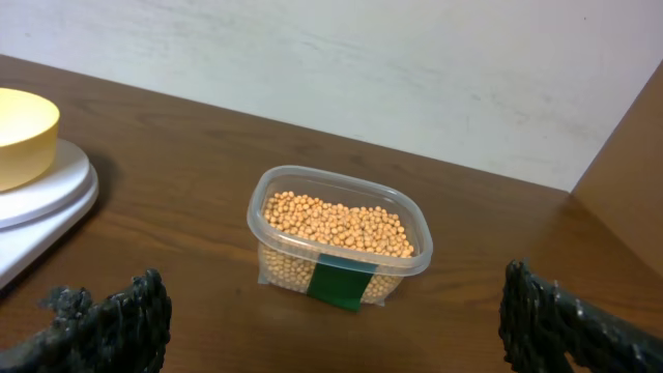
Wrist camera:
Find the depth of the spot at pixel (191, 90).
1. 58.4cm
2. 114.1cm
1

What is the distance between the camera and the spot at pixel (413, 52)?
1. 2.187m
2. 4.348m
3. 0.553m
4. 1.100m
3

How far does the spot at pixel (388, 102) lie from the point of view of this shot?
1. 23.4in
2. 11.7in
1

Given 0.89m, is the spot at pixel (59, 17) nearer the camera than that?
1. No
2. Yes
2

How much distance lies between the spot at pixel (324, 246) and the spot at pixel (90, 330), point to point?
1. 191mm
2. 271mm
1

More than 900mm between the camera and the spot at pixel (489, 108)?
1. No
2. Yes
1

